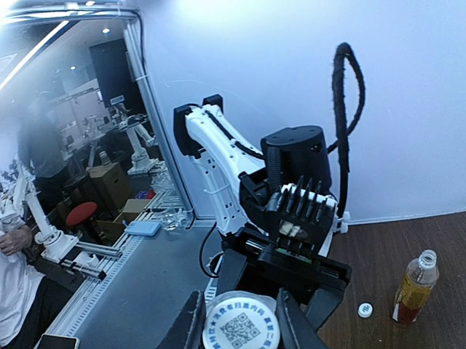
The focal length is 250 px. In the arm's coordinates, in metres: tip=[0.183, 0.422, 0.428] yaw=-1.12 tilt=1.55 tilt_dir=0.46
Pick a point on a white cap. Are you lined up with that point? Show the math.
White cap: pixel (240, 321)
Going straight down, the gripper lands at: (240, 305)
Error right in the picture ≈ 0.001 m
Error up in the picture ≈ -0.012 m
Picture right, in the arm's axes = (cos(yaw), sin(yaw)) = (cos(-1.12), sin(-1.12)) = (0.436, -0.900)
Picture up, in the arm's axes = (-sin(yaw), cos(yaw)) = (0.900, 0.436)
Move = error right × picture right + error up × picture up = 0.001 × (0.436, -0.900) + (-0.012) × (0.900, 0.436) = (-0.010, -0.006) m
Goal = tip + move = (0.183, 0.422) + (-0.010, -0.006) = (0.173, 0.416) m
Length of the move = √((-0.010)² + (-0.006)²) = 0.012 m
Lined up (within 0.02 m)? 0.012 < 0.02, so yes
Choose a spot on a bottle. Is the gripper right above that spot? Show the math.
Bottle: pixel (421, 275)
Going straight down, the gripper lands at: (240, 305)
Error right in the picture ≈ 0.257 m
Error up in the picture ≈ 0.145 m
Picture right, in the arm's axes = (cos(yaw), sin(yaw)) = (cos(-1.12), sin(-1.12)) = (0.436, -0.900)
Picture up, in the arm's axes = (-sin(yaw), cos(yaw)) = (0.900, 0.436)
Move = error right × picture right + error up × picture up = 0.257 × (0.436, -0.900) + 0.145 × (0.900, 0.436) = (0.243, -0.168) m
Goal = tip + move = (0.183, 0.422) + (0.243, -0.168) = (0.426, 0.254) m
Length of the move = √(0.243² + (-0.168)²) = 0.295 m
Lined up (within 0.02 m)? 0.295 ≥ 0.02, so no
